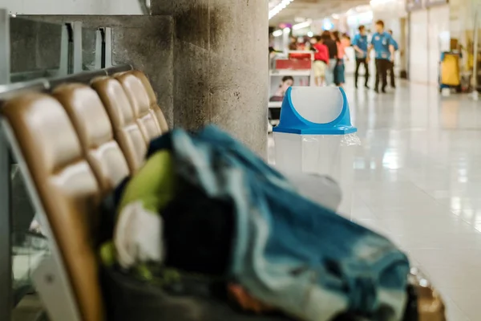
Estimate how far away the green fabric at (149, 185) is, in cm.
159.5
